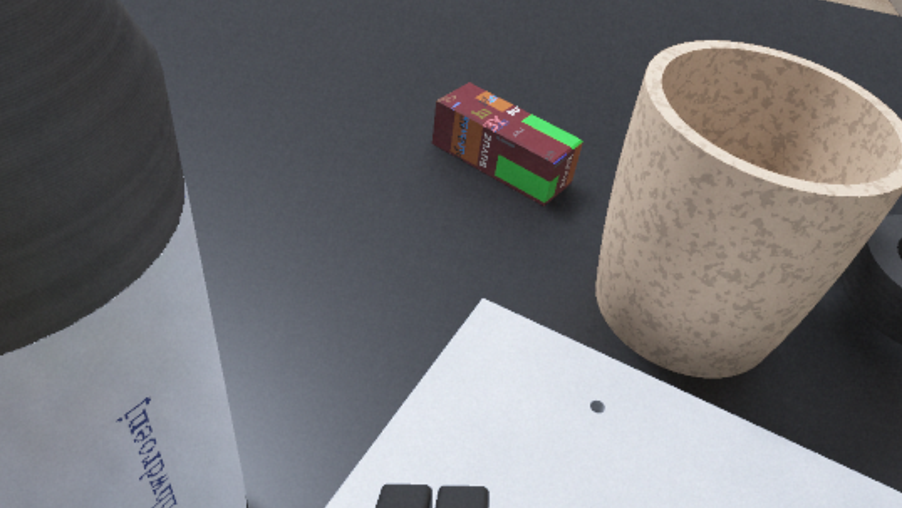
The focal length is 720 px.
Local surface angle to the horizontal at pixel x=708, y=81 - 89 degrees
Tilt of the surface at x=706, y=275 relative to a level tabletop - 86 degrees
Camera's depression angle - 42 degrees
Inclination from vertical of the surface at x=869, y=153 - 1 degree
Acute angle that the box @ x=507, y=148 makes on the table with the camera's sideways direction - 38 degrees
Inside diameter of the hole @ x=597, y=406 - 0.4 centimetres
